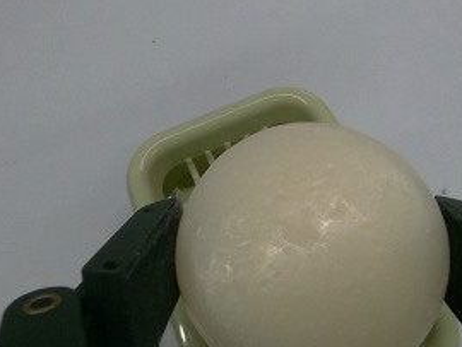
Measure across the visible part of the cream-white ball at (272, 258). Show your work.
Physical span ≈ 6.1 cm
Endpoints: (177, 258), (449, 258)
Span in pixels = 449 - 177 = 272 px
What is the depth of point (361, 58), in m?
0.198
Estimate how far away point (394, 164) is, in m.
0.085
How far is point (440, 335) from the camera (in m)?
0.117
